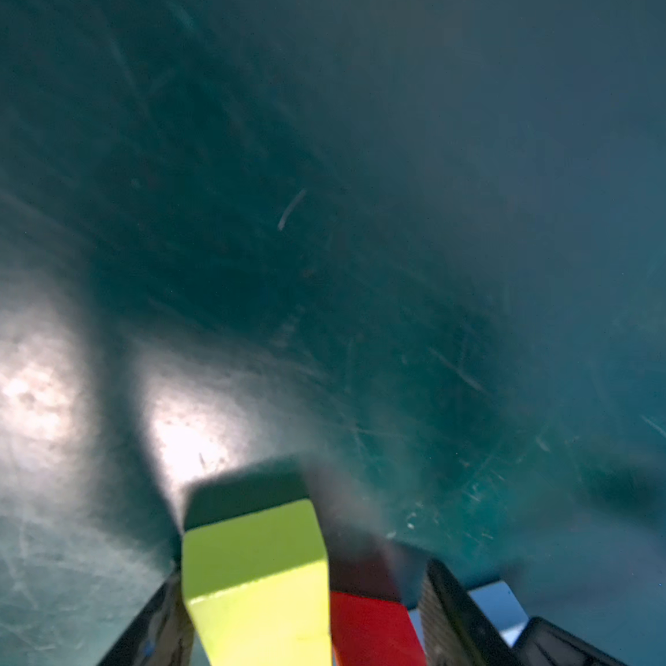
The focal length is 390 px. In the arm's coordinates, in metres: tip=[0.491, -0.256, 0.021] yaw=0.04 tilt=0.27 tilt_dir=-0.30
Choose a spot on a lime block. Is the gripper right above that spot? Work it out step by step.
Lime block: at (257, 573)
Spot straight below the gripper: (310, 552)
Error right in the picture ~ -0.014 m
Error up in the picture ~ 0.013 m (measured in the arm's xy plane; from this camera angle, the point appears below the landing spot)
Picture right, in the arm's axes = (cos(yaw), sin(yaw)) = (cos(0.04), sin(0.04)) = (0.999, 0.040)
Picture up, in the arm's axes = (-sin(yaw), cos(yaw)) = (-0.040, 0.999)
Move = error right * picture right + error up * picture up = -0.014 * (0.999, 0.040) + 0.013 * (-0.040, 0.999) = (-0.015, 0.012) m
Goal = tip + move = (0.491, -0.256) + (-0.015, 0.012) = (0.476, -0.244) m
Distance to move = sqrt((-0.015)**2 + 0.012**2) = 0.019 m
Lined up (within 0.02 m)? 0.019 < 0.02, so yes
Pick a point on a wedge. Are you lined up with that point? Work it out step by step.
Wedge: at (369, 627)
Spot straight below the gripper: (310, 552)
Error right in the picture ~ 0.017 m
Error up in the picture ~ -0.040 m
Picture right, in the arm's axes = (cos(yaw), sin(yaw)) = (cos(0.04), sin(0.04)) = (0.999, 0.040)
Picture up, in the arm's axes = (-sin(yaw), cos(yaw)) = (-0.040, 0.999)
Move = error right * picture right + error up * picture up = 0.017 * (0.999, 0.040) + (-0.040) * (-0.040, 0.999) = (0.019, -0.039) m
Goal = tip + move = (0.491, -0.256) + (0.019, -0.039) = (0.510, -0.295) m
Distance to move = sqrt(0.019**2 + (-0.039)**2) = 0.043 m
Lined up (within 0.02 m)? 0.043 >= 0.02, so no
